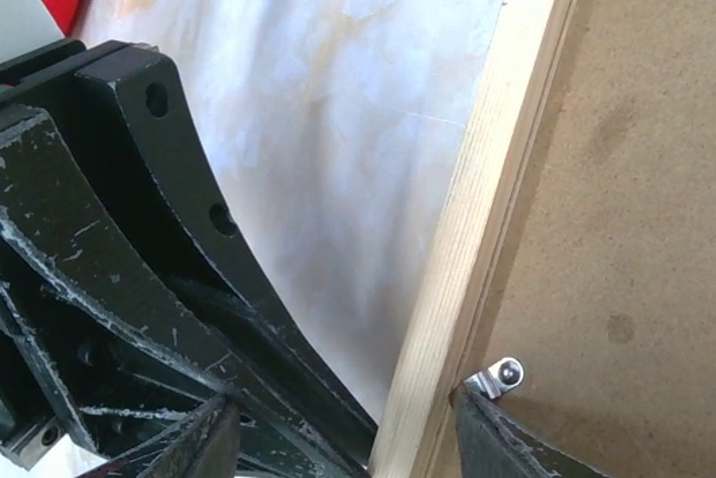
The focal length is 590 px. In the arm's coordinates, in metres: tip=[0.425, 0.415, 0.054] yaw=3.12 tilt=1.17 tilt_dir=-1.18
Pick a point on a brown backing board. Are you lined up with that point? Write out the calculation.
Brown backing board: pixel (715, 320)
Spot straight below the gripper: (405, 406)
Offset right in the picture ≈ 0.080 m
Offset up in the picture ≈ 0.017 m
Picture right, in the arm's axes = (cos(yaw), sin(yaw)) = (cos(3.12), sin(3.12)) = (-1.000, 0.022)
Picture up, in the arm's axes = (-sin(yaw), cos(yaw)) = (-0.022, -1.000)
Move = offset right × picture right + offset up × picture up = 0.080 × (-1.000, 0.022) + 0.017 × (-0.022, -1.000) = (-0.080, -0.015) m
New position = tip + move = (0.425, 0.415) + (-0.080, -0.015) = (0.345, 0.400) m
Distance to move = √((-0.080)² + (-0.015)²) = 0.081 m
Lined up (within 0.02 m)? 0.081 ≥ 0.02, so no
